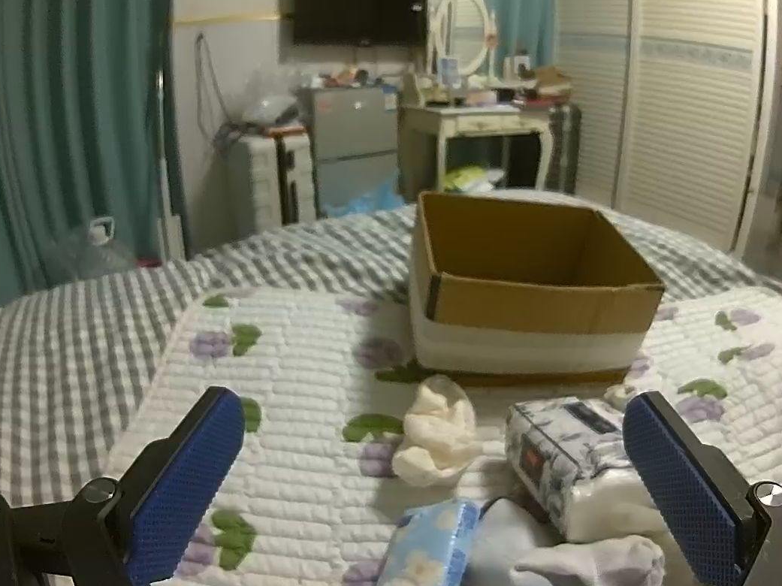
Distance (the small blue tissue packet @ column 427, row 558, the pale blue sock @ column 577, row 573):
8.3 cm
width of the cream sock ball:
5.6 cm
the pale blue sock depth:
17.8 cm
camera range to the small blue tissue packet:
21.7 cm
